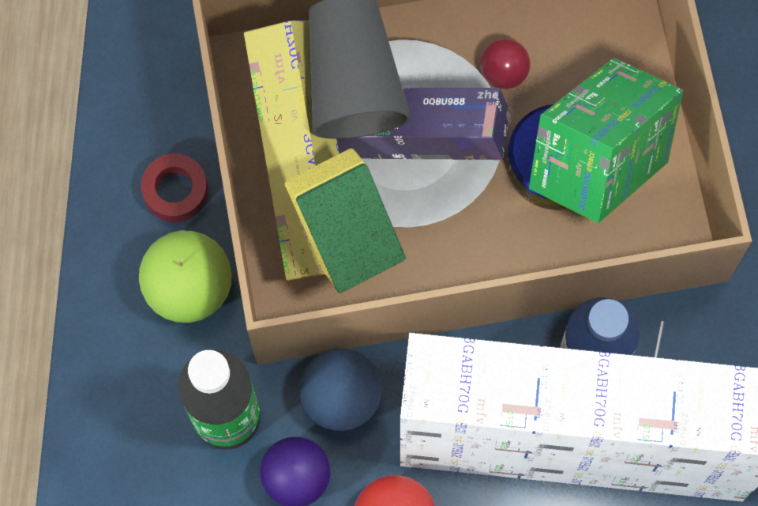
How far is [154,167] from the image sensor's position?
68.41 inches

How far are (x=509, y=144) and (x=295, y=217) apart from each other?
198 mm

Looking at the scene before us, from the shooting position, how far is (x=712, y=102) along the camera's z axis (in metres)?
1.64

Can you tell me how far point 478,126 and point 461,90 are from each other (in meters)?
0.04

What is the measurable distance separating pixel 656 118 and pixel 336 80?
0.26 metres

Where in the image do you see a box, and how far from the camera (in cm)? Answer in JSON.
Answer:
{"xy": [580, 417], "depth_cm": 149.3}

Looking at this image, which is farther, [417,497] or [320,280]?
[320,280]

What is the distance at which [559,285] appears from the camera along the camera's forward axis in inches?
64.42

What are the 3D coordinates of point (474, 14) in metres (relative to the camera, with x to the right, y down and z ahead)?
(0.083, -0.207, 1.791)

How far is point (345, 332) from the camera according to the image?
165.7 cm

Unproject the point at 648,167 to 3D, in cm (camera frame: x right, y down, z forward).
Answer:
(21.8, -6.9, 166.2)

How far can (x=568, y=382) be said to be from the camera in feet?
4.92

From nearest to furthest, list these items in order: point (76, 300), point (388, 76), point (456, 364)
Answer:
point (456, 364)
point (388, 76)
point (76, 300)

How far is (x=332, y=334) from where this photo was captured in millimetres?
1655

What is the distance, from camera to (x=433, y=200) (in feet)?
5.68

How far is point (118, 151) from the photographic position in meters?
1.76

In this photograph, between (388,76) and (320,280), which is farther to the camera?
(320,280)

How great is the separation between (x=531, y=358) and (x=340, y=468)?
0.25 m

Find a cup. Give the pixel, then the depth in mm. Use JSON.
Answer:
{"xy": [353, 71], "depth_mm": 1609}
